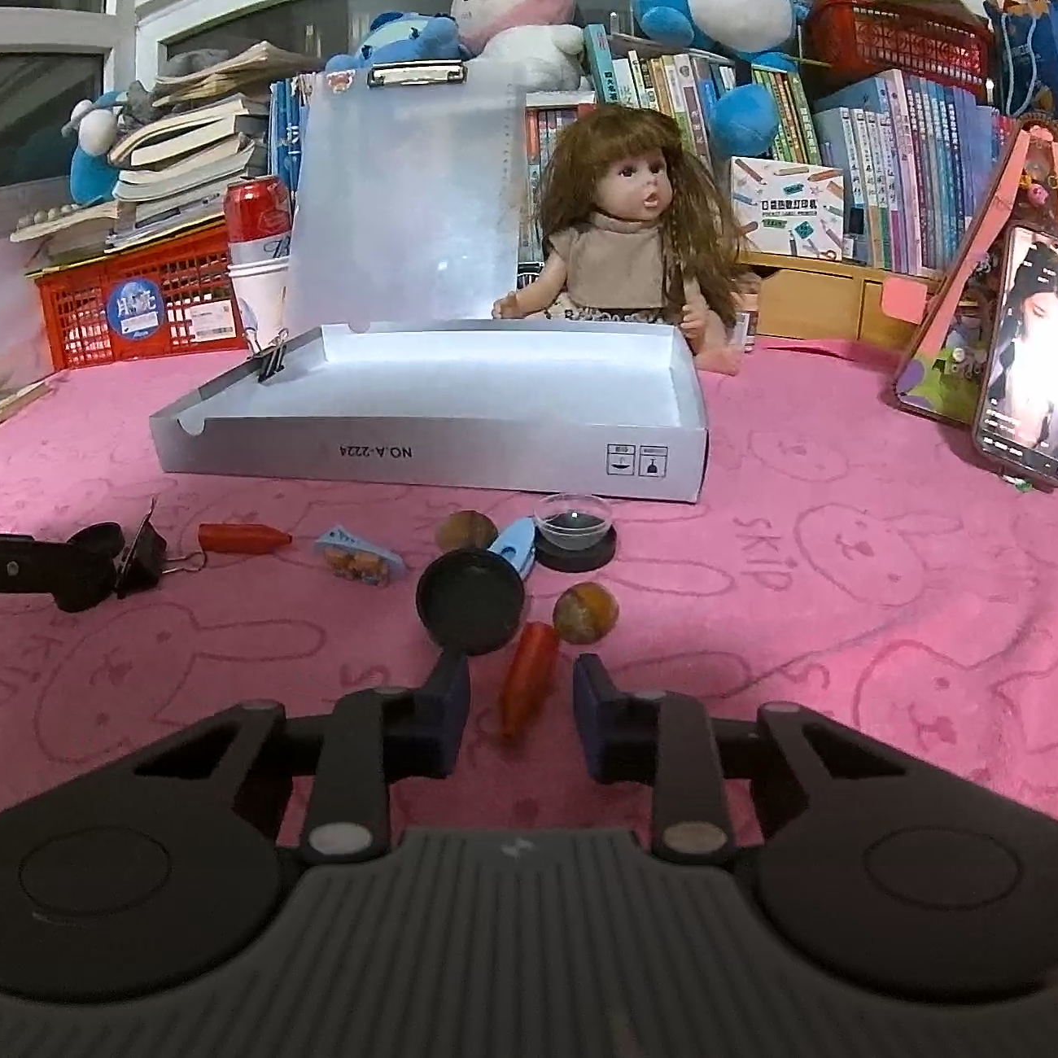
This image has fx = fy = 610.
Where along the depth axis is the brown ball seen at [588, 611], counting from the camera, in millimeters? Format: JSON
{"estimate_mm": 187}
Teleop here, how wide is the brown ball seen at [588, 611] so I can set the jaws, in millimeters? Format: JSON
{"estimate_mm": 21}
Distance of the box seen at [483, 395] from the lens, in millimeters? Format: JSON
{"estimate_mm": 397}
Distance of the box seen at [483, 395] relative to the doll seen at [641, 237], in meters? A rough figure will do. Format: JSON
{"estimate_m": 0.21}
